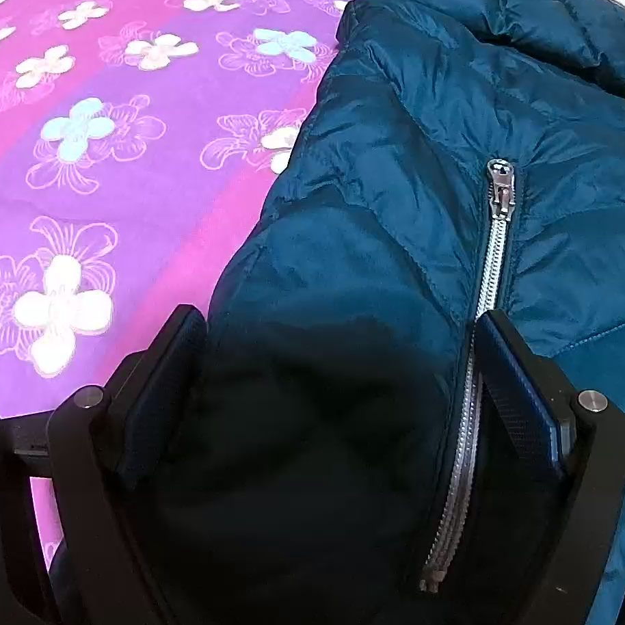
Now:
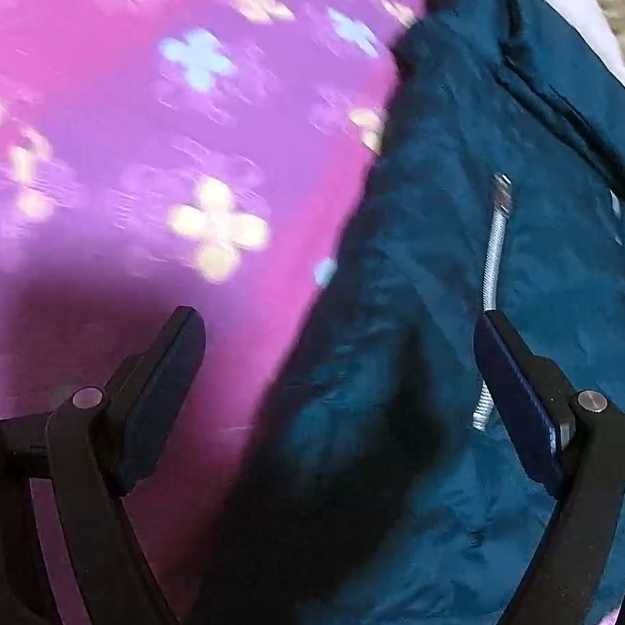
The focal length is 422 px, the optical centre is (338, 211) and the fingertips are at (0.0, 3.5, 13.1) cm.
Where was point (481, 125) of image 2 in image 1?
[450, 98]
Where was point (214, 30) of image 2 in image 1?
[100, 93]
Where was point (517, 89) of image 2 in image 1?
[519, 41]
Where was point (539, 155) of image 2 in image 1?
[566, 116]
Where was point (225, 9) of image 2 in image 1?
[119, 68]
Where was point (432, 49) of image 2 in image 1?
[360, 22]
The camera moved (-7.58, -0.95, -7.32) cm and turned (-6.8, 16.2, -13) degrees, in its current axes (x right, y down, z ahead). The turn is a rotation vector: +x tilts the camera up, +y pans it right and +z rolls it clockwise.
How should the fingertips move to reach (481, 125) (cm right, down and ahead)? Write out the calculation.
In image 1: (450, 98)
Lens distortion: small
Without the rotation = (450, 98) rotated by (6.8, -16.2, 13) degrees = (359, 64)
Parallax in x = 359 − 481 = -122 px
Pixels from centre = 359 − 338 = 21 px
Depth = (focal length × move right − pixels from centre × move ahead) ÷ parallax = (422 × (-7.58) − 21 × (-7.32)) ÷ (-122) = (-3198.76 − (-153.72)) ÷ (-122) = -3045.04 ÷ (-122) = 25.0 cm
Right of the camera ≈ 9.0 cm
Down from the camera ≈ -5.4 cm
From the fingertips = (right, down, depth) − fingertips = (9.0, -5.4, 25.0) − (0.0, 3.5, 13.1) = (9.0, -8.9, 11.9) cm
Is that point where the fingertips would close? no
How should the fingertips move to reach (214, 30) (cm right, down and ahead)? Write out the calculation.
In image 1: (100, 93)
Lens distortion: too large to triangulate
Depth ≈ 20.4 cm
Right of the camera ≈ -6.7 cm
Down from the camera ≈ -9.7 cm
From the fingertips = (right, down, depth) − fingertips = (-6.7, -9.7, 20.4) − (0.0, 3.5, 13.1) = (-6.7, -13.2, 7.3) cm
Is that point where the fingertips would close? no
